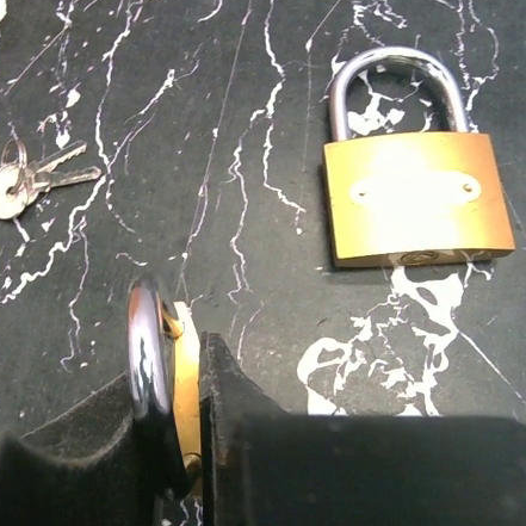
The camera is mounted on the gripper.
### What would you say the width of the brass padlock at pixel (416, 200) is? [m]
It's about 0.066 m across.

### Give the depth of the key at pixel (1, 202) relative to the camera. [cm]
The key at pixel (1, 202) sits about 22.1 cm away.

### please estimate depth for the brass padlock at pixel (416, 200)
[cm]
About 19.7 cm.

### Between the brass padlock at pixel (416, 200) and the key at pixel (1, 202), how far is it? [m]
Roughly 0.170 m in a straight line.

